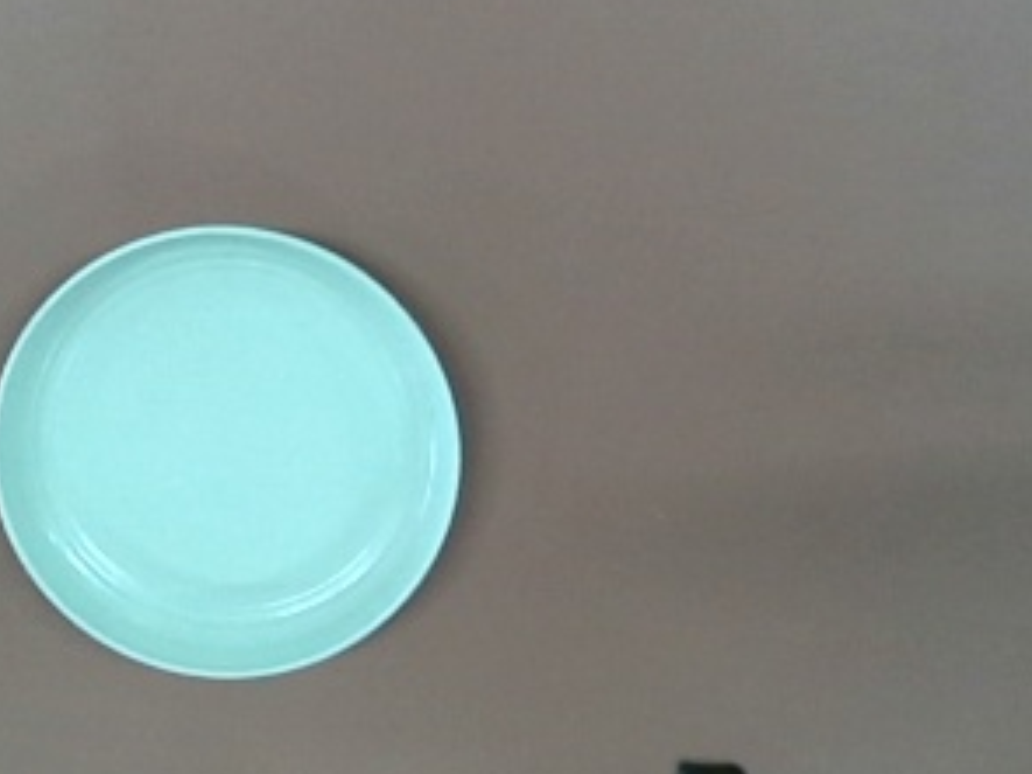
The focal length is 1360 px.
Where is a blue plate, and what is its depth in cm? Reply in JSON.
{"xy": [222, 443], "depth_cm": 59.2}
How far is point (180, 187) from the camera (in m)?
0.576
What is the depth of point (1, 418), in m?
0.570
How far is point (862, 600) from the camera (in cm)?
60.7
